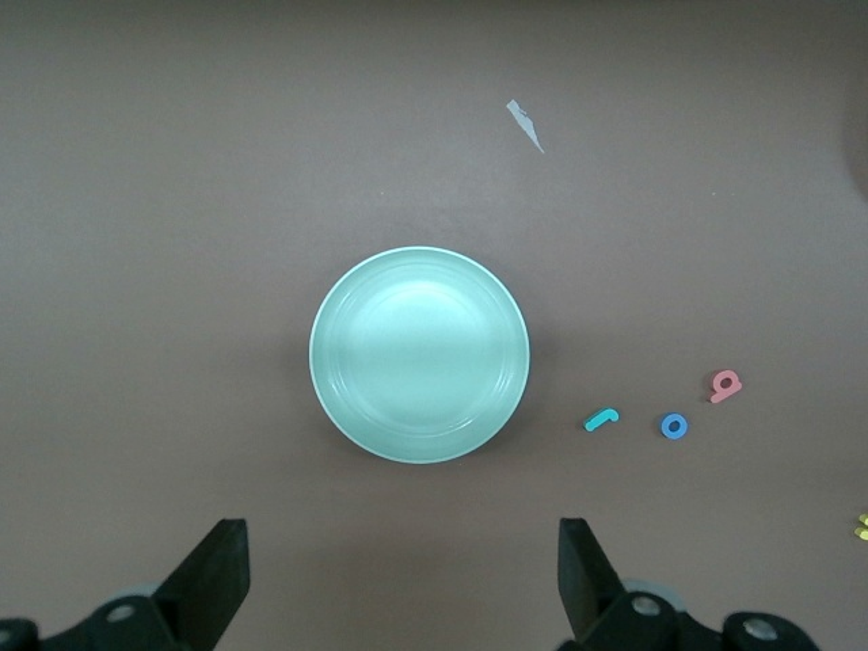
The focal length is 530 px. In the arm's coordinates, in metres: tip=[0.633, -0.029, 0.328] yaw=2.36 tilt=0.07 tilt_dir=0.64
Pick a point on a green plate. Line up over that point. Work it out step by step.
Green plate: at (421, 351)
Going straight down, the gripper lands at: (431, 343)
Offset right in the image ≈ -0.009 m
Offset up in the image ≈ -0.008 m
Image right, in the arm's axes = (cos(yaw), sin(yaw)) = (cos(2.36), sin(2.36)) = (-0.710, 0.704)
Image up, in the arm's axes = (-sin(yaw), cos(yaw)) = (-0.704, -0.710)
Move = offset right · image right + offset up · image up = -0.009 · (-0.710, 0.704) + (-0.008) · (-0.704, -0.710) = (0.012, -0.001) m
Goal = tip + move = (0.633, -0.029) + (0.012, -0.001) = (0.645, -0.030) m
Length of the move = √(0.012² + (-0.001)²) = 0.012 m
Lined up before the move (within 0.02 m)? 0.012 < 0.02, so yes
